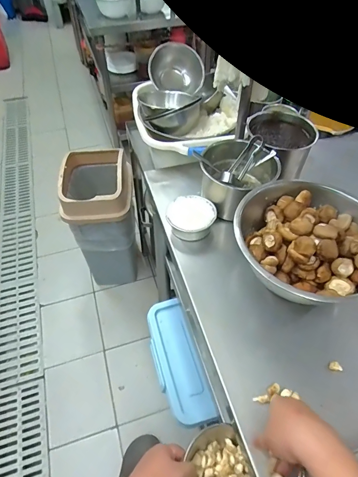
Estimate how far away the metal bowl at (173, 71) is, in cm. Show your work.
Opposite edges: (147, 68), (204, 68)
Physical size ≈ 17.9 cm
Apparent size = 204 − 147 = 57 px
Focal length ≈ 330 px
Depth = focal length × physical size ÷ apparent size = 330 × 17.9 ÷ 57 = 103.6 cm
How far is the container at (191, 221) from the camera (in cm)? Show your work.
Opposite edges: (165, 217), (217, 217)
Physical size ≈ 12.1 cm
Apparent size = 217 − 165 = 52 px
Depth = focal length × physical size ÷ apparent size = 330 × 12.1 ÷ 52 = 76.8 cm
